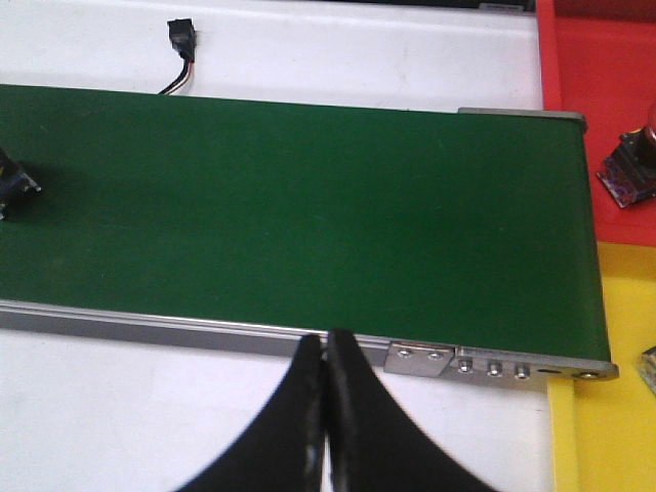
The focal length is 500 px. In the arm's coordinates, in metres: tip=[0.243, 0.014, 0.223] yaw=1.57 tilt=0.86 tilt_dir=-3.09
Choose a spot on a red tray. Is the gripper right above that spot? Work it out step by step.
Red tray: at (598, 45)
Where the gripper would land: (355, 443)
Error right in the image ≈ 0.213 m
Error up in the image ≈ 0.314 m
Image right, in the arm's axes = (cos(yaw), sin(yaw)) = (cos(1.57), sin(1.57)) = (0.001, 1.000)
Image up, in the arm's axes = (-sin(yaw), cos(yaw)) = (-1.000, 0.001)
Move = error right × image right + error up × image up = 0.213 × (0.001, 1.000) + 0.314 × (-1.000, 0.001) = (-0.314, 0.213) m
New position = tip + move = (0.243, 0.014) + (-0.314, 0.213) = (-0.071, 0.227) m
Distance to move = √((-0.314)² + 0.213²) = 0.379 m
Lined up (within 0.02 m)? 0.379 ≥ 0.02, so no
